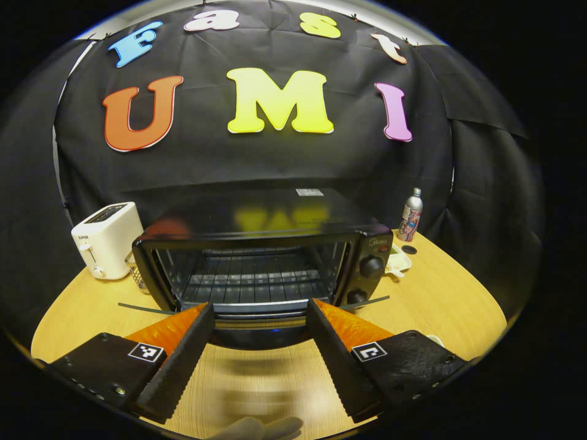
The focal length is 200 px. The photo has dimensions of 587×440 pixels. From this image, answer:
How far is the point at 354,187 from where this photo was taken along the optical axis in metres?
0.630

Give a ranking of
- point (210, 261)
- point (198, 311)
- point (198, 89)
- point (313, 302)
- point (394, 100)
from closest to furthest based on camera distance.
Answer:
point (198, 311) < point (313, 302) < point (210, 261) < point (198, 89) < point (394, 100)

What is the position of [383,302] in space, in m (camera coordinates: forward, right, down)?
(0.314, 0.177, 0.174)

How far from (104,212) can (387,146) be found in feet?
2.965

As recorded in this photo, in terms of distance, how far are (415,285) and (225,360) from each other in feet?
1.321

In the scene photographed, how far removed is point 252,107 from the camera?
0.479m

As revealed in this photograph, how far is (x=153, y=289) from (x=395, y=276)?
460 mm

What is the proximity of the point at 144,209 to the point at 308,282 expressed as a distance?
1.714ft

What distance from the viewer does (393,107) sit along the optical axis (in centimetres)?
56.1

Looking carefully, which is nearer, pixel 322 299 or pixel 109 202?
pixel 322 299

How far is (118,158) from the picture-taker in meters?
0.389

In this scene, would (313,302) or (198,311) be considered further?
(313,302)

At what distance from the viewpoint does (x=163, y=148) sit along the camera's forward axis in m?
0.437

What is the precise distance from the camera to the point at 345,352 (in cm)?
7.3

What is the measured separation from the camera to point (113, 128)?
343 millimetres

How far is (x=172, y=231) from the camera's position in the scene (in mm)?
192

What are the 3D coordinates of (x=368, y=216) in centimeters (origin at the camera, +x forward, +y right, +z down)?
(25.9, 10.5, -0.7)
